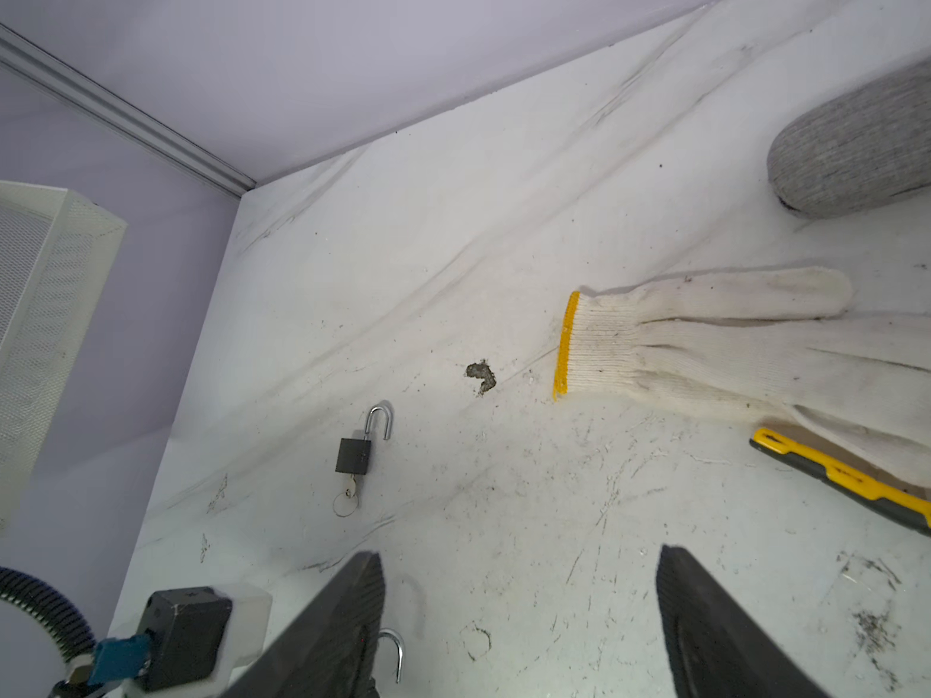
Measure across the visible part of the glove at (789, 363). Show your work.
Actual size ≈ 8.0 cm
Opposite edges: (776, 422), (813, 267)
Size in pixels = √((813 - 776)² + (422 - 267)²) = 159 px
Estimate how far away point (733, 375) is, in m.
0.212
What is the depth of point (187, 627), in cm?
17.8
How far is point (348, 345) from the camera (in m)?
0.411
